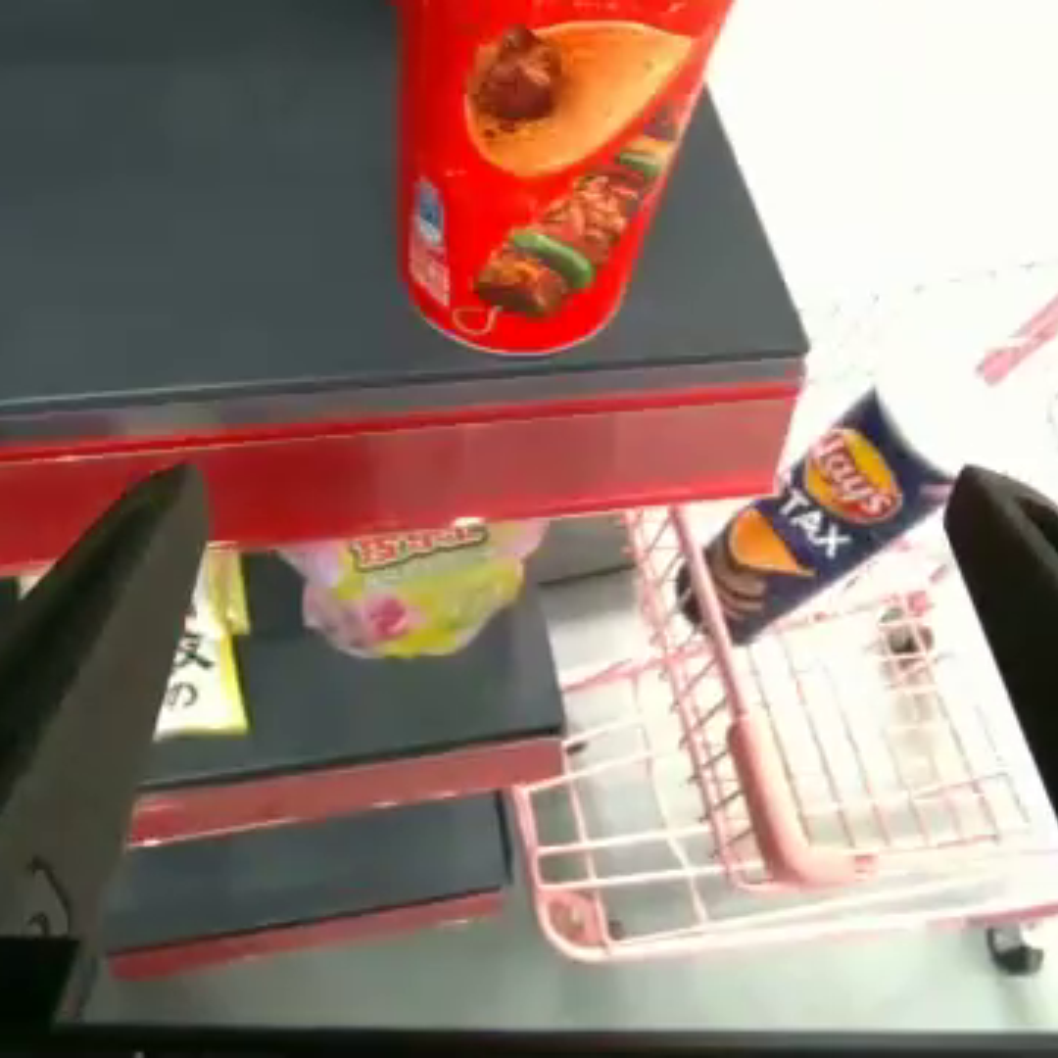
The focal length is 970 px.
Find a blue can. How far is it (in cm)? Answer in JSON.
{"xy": [865, 486], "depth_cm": 43.2}
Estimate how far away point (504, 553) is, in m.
0.57
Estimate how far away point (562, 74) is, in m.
0.17
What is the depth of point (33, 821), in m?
0.07
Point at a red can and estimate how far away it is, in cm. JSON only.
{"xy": [551, 83], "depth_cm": 17.3}
